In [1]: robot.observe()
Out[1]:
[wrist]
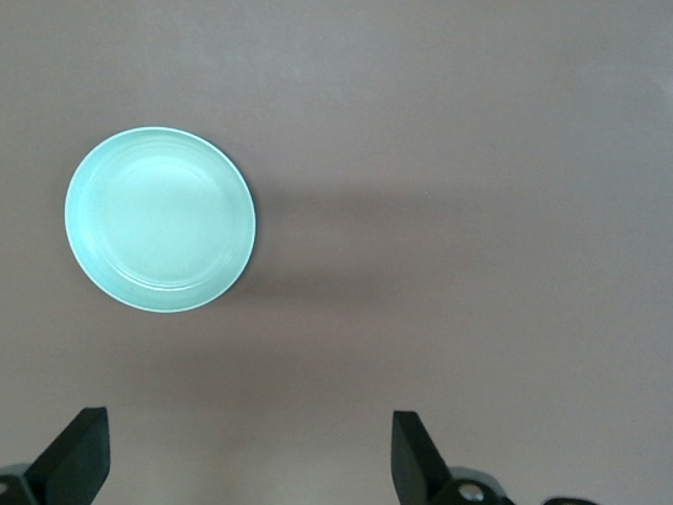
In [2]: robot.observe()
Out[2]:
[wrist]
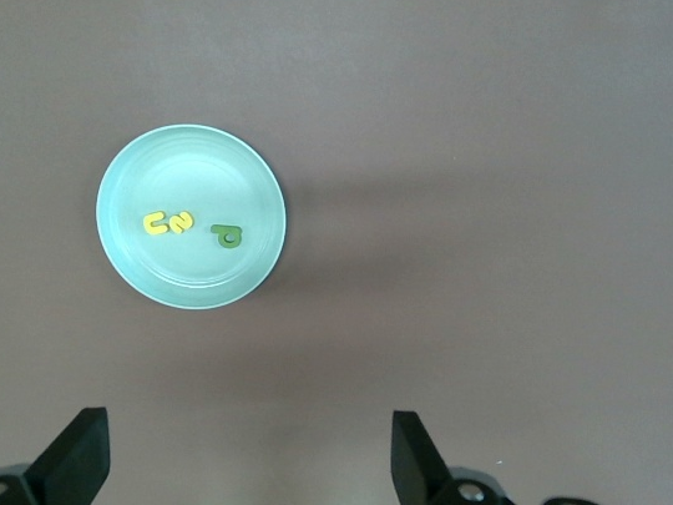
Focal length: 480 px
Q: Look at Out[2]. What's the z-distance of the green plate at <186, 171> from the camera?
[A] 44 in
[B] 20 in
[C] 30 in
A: B
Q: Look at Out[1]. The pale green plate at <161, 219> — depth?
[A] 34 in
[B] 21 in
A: B
